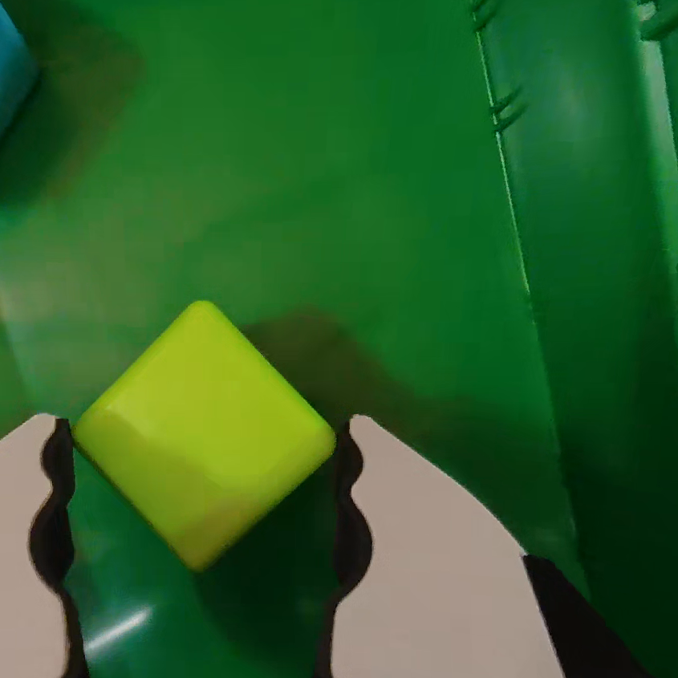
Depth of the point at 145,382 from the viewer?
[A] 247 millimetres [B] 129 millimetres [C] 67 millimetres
[B] 129 millimetres
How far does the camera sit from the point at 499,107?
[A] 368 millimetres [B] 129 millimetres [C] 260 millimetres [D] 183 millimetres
[D] 183 millimetres
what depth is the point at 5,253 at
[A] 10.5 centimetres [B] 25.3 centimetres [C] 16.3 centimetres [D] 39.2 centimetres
[C] 16.3 centimetres
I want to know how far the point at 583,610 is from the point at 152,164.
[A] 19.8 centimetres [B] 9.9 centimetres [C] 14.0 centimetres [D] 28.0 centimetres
[C] 14.0 centimetres
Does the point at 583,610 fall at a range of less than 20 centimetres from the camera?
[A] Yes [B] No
[A] Yes
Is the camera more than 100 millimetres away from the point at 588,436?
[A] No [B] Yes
[B] Yes
